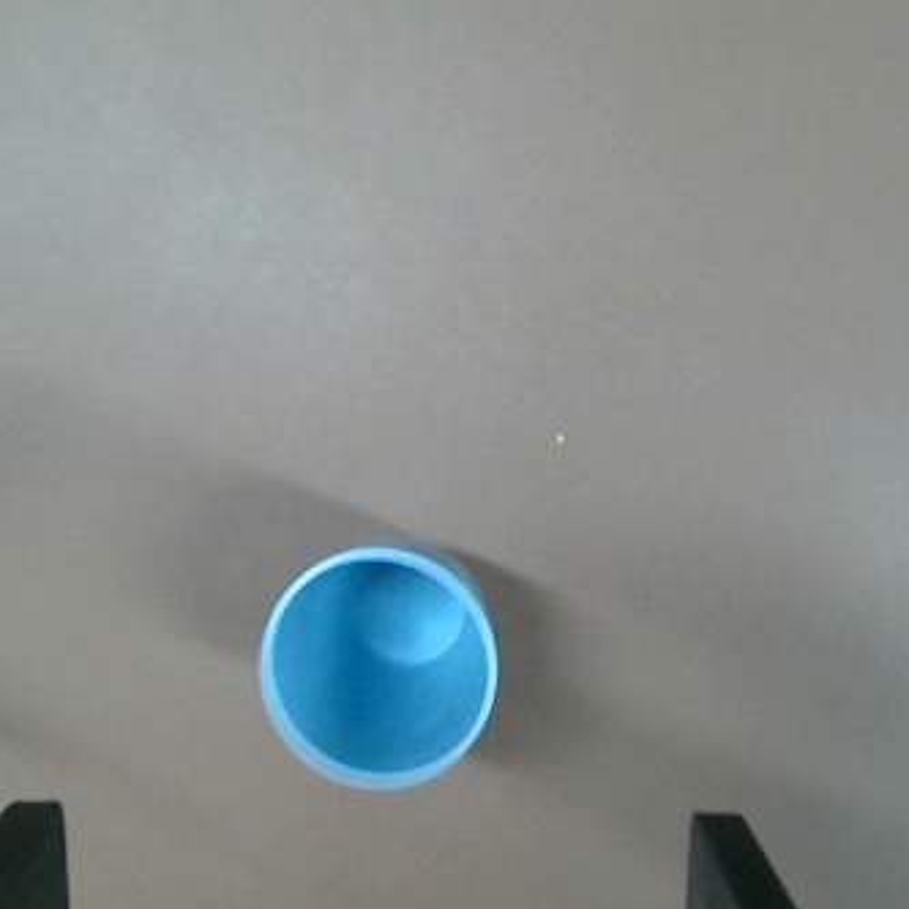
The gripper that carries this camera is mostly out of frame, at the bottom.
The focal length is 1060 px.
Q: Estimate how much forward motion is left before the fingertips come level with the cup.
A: approximately 287 millimeters
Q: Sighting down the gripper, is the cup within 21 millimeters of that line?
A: nope
